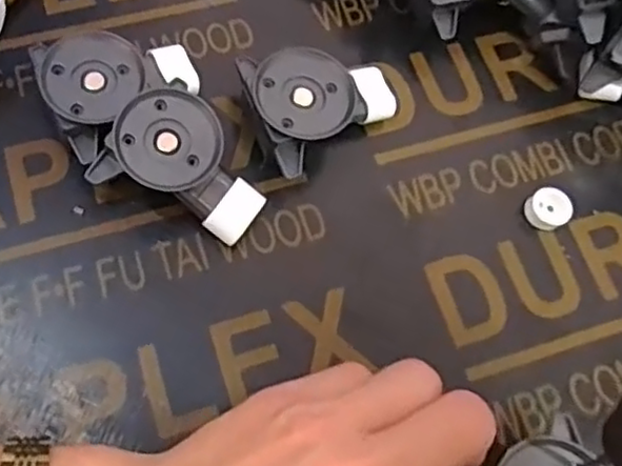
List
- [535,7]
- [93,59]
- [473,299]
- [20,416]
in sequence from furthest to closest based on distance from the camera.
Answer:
[535,7]
[473,299]
[93,59]
[20,416]

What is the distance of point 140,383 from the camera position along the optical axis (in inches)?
10.39

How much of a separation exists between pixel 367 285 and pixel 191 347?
78 millimetres

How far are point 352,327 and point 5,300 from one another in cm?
13.9

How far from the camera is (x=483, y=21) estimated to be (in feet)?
1.160

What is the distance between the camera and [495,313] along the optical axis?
30.7 centimetres

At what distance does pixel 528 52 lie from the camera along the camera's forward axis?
35.7 cm

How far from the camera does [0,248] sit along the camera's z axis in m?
0.268

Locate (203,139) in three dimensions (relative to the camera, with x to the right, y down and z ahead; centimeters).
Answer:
(-4.3, -3.7, 27.3)

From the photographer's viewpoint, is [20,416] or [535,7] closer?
[20,416]

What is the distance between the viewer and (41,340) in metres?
0.260

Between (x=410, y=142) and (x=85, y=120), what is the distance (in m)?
0.146

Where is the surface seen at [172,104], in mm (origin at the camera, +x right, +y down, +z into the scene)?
(-56, -52, 274)

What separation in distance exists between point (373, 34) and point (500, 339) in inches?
5.96

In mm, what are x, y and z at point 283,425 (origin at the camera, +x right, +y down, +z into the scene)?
(-9, 61, 224)

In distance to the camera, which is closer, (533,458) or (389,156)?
(533,458)

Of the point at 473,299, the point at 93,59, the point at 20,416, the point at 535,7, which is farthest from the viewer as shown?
the point at 535,7

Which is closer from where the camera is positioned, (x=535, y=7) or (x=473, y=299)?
(x=473, y=299)

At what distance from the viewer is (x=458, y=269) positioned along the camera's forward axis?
31.0 cm

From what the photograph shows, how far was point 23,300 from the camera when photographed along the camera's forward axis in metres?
0.263

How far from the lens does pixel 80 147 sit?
0.271 m

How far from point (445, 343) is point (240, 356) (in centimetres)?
8.4

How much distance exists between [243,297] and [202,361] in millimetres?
31
